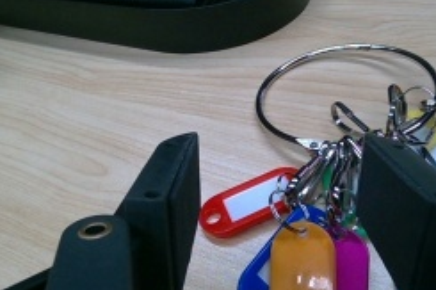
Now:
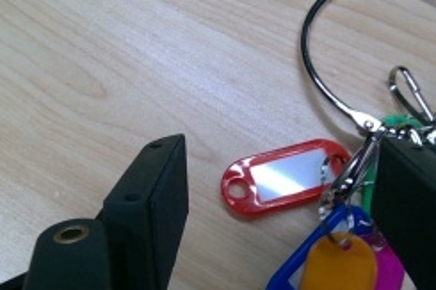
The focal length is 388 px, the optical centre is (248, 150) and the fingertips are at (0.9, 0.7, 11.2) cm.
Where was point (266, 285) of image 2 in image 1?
[237, 284]
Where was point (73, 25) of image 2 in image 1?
[84, 132]
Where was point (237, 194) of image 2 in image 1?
[213, 221]
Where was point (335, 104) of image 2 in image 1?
[287, 139]
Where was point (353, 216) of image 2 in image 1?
[308, 210]
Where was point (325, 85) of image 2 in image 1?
[280, 130]
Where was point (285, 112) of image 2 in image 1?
[248, 157]
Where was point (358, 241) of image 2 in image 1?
[313, 225]
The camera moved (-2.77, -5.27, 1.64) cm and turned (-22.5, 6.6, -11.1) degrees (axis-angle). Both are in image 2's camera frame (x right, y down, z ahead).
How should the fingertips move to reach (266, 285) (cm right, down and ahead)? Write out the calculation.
In image 1: (237, 284)
Lens distortion: small
Without the rotation = (237, 284) rotated by (22.5, -6.6, 11.1) degrees = (183, 119)
Shift in y = 119 − 285 = -166 px
Pixels from centre = 119 − 150 = -31 px
Depth = (focal length × move down − pixels from centre × move ahead) ÷ shift = (388 × (-5.27) − (-31) × 1.64) ÷ (-166) = (-2044.76 − (-50.84)) ÷ (-166) = -1993.92 ÷ (-166) = 12.0 cm
Right of the camera = (x − centre x) × depth ÷ focal length = (266 − 248) × 12.0 ÷ 388 = 0.6 cm
Down from the camera = (y − centre y) × depth ÷ focal length = (285 − 150) × 12.0 ÷ 388 = 4.2 cm
From the fingertips = (right, down, depth) − fingertips = (0.6, 4.2, 12.0) − (0.9, 0.7, 11.2) = (-0.3, 3.5, 0.8) cm
Would closing now pinch that exact spot? no
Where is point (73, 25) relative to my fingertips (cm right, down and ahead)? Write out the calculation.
In image 1: (84, 132)
Lens distortion: small
Without the rotation = (84, 132) rotated by (22.5, -6.6, 11.1) degrees = (27, -83)
Shift in y = -83 − 25 = -108 px
Pixels from centre = -83 − 150 = -233 px
Depth = (focal length × move down − pixels from centre × move ahead) ÷ shift = (388 × (-5.27) − (-233) × 1.64) ÷ (-108) = (-2044.76 − (-382.12)) ÷ (-108) = -1662.64 ÷ (-108) = 15.4 cm
Right of the camera = (x − centre x) × depth ÷ focal length = (73 − 248) × 15.4 ÷ 388 = -6.9 cm
Down from the camera = (y − centre y) × depth ÷ focal length = (25 − 150) × 15.4 ÷ 388 = -5.0 cm
From the fingertips = (right, down, depth) − fingertips = (-6.9, -5.0, 15.4) − (0.9, 0.7, 11.2) = (-7.8, -5.7, 4.2) cm
Would closing now pinch that exact spot? no
